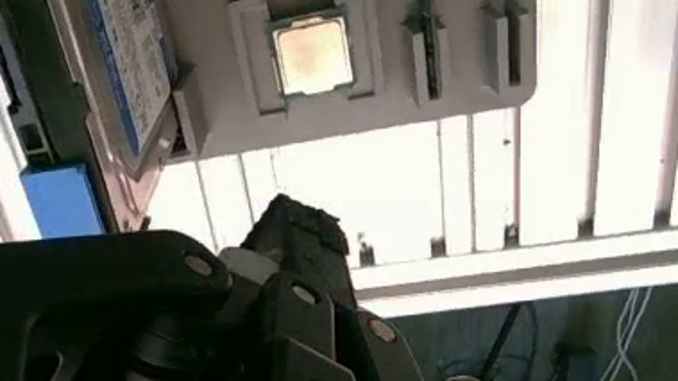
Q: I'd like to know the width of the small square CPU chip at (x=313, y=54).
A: About 3.5 centimetres.
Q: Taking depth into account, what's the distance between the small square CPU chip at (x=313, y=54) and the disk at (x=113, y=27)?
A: Just about 11.3 centimetres.
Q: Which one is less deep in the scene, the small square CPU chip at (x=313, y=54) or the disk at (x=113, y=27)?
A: The disk is closest.
